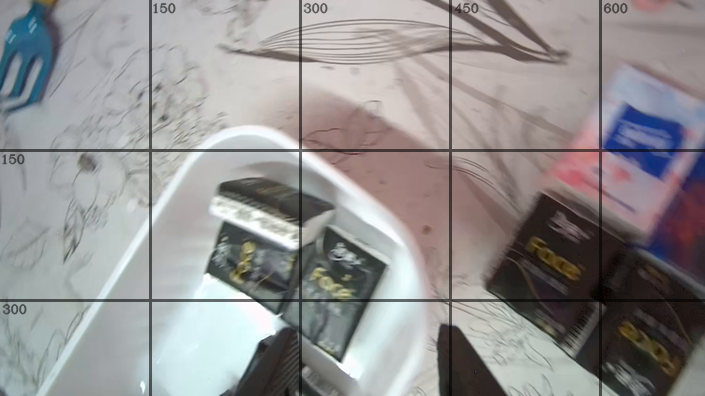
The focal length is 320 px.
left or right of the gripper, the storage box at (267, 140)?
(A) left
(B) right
(A)
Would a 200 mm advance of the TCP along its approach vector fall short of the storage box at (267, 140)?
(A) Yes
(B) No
(B)
